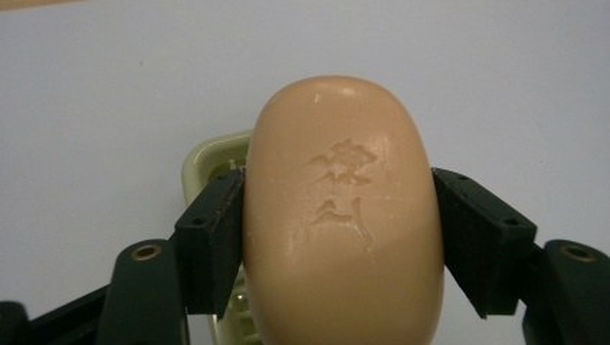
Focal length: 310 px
Operator: Figure out whether point (x=354, y=74) or point (x=346, y=322) is nearer the camera.
Robot: point (x=346, y=322)
Operator: Where in the image do you see the pale green soap dish, and how far from the camera (in m)?
Robot: (x=209, y=155), 0.158 meters
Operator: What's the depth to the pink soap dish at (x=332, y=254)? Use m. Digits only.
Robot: not visible
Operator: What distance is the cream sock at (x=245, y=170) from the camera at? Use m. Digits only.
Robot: not found
Operator: What's the spatial distance between point (x=64, y=203) and point (x=373, y=143)? Use m. Digits only.
Robot: 0.175
